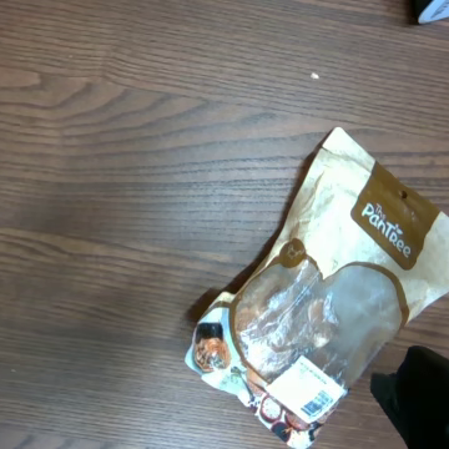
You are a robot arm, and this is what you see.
TCP correction for the white label at (302, 388)	right by 90 mm; down by 172 mm
the packet at (372, 253) offset left or right of the gripper	right by 144 mm
camera-to-white label at (302, 388) distance	305 mm
